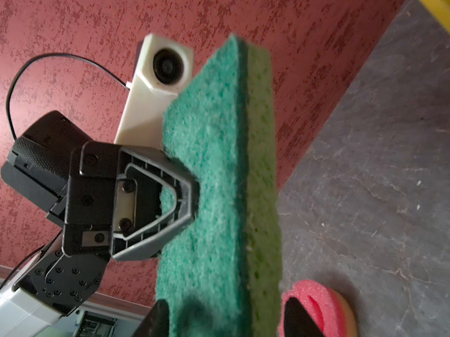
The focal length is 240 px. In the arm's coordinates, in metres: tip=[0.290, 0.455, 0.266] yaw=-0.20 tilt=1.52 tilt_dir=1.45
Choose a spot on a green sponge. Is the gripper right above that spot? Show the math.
Green sponge: pixel (221, 263)
Spot straight below the gripper: (219, 311)
Offset right in the image ≈ 0.024 m
Offset up in the image ≈ 0.000 m
Image right, in the arm's axes = (cos(yaw), sin(yaw)) = (cos(-0.20), sin(-0.20)) = (0.980, -0.199)
Image up, in the arm's axes = (-sin(yaw), cos(yaw)) = (0.199, 0.980)
Move = offset right × image right + offset up × image up = 0.024 × (0.980, -0.199) + 0.000 × (0.199, 0.980) = (0.024, -0.005) m
Target = tip + move = (0.290, 0.455) + (0.024, -0.005) = (0.314, 0.450) m
Length of the move = √(0.024² + (-0.005)²) = 0.025 m
Lined up (within 0.02 m)? 0.025 ≥ 0.02, so no
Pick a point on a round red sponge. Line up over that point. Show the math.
Round red sponge: pixel (324, 303)
Spot straight below the gripper: (219, 311)
Offset right in the image ≈ -0.095 m (measured in the arm's xy plane; from this camera angle, the point appears right of the landing spot)
Offset up in the image ≈ 0.115 m
Image right, in the arm's axes = (cos(yaw), sin(yaw)) = (cos(-0.20), sin(-0.20)) = (0.980, -0.199)
Image up, in the arm's axes = (-sin(yaw), cos(yaw)) = (0.199, 0.980)
Move = offset right × image right + offset up × image up = -0.095 × (0.980, -0.199) + 0.115 × (0.199, 0.980) = (-0.070, 0.132) m
Target = tip + move = (0.290, 0.455) + (-0.070, 0.132) = (0.220, 0.587) m
Length of the move = √((-0.070)² + 0.132²) = 0.149 m
Already lined up (within 0.02 m)? 0.149 ≥ 0.02, so no
